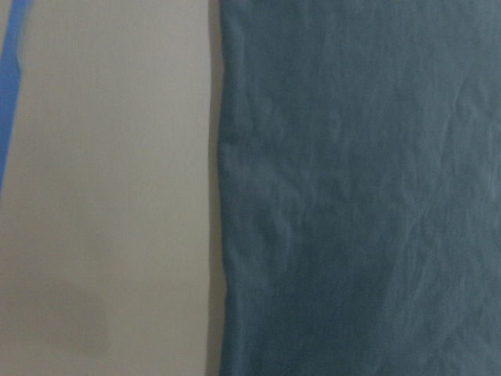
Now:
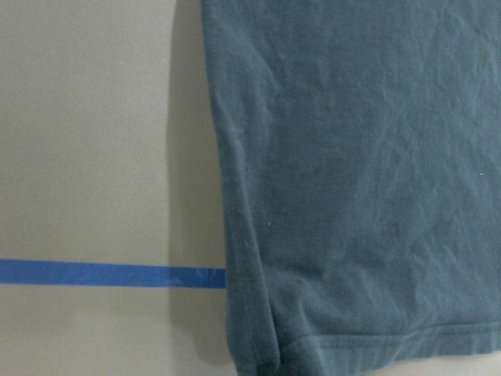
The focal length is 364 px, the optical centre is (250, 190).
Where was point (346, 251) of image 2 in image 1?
[380, 361]
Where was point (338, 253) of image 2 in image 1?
[373, 364]
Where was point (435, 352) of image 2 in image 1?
out of view
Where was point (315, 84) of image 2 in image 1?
[338, 199]
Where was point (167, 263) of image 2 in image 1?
out of view
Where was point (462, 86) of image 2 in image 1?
[479, 172]
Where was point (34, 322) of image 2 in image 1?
out of view
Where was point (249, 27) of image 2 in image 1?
[273, 156]
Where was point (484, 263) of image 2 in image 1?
out of view
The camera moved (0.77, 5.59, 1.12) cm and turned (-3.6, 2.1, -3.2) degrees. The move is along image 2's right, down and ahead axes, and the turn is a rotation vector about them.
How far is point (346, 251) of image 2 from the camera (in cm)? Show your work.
In image 1: (380, 361)
Lens distortion: small
With the camera's turn undone = (380, 361) rotated by (3.6, -2.1, 3.2) degrees = (353, 338)
Shift in y = 338 - 251 = 87 px
Pixels from centre = 338 - 190 = 148 px
Depth = (focal length · move down - pixels from centre · move ahead) / shift = (364 · 5.59 - 148 · 1.12) / 87 = (2034.76 - 165.76) / 87 = 1869 / 87 = 21.5 cm
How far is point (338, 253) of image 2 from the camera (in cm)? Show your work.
In image 1: (373, 364)
Lens distortion: small
With the camera's turn undone = (373, 364) rotated by (3.6, -2.1, 3.2) degrees = (346, 341)
Shift in y = 341 - 253 = 88 px
Pixels from centre = 341 - 190 = 151 px
Depth = (focal length · move down - pixels from centre · move ahead) / shift = (364 · 5.59 - 151 · 1.12) / 88 = (2034.76 - 169.12) / 88 = 1865.64 / 88 = 21.2 cm
